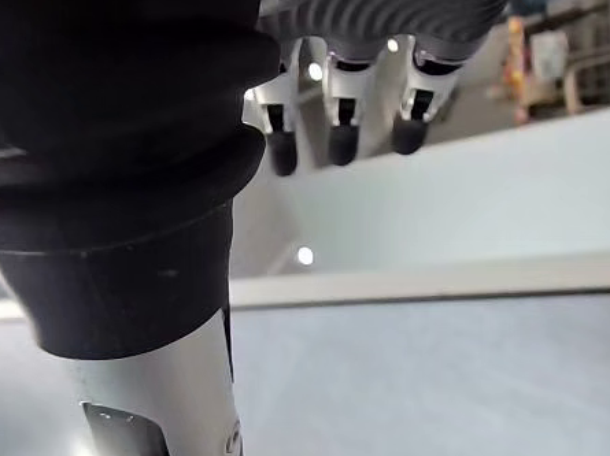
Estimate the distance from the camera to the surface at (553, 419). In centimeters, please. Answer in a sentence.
Measured from the camera, the surface at (553, 419) is 55.1 centimeters away.
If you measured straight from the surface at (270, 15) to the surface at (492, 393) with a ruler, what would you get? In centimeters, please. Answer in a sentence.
The segment joining the surface at (270, 15) and the surface at (492, 393) has a length of 63.4 centimeters.
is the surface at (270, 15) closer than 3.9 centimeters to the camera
Nope
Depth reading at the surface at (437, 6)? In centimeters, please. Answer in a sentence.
The camera sees the surface at (437, 6) at a depth of 7.8 centimeters.
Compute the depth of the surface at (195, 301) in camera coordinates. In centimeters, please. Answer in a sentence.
Relative to the camera, the surface at (195, 301) sits at a depth of 7.7 centimeters.
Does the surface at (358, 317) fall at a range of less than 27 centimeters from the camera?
Nope
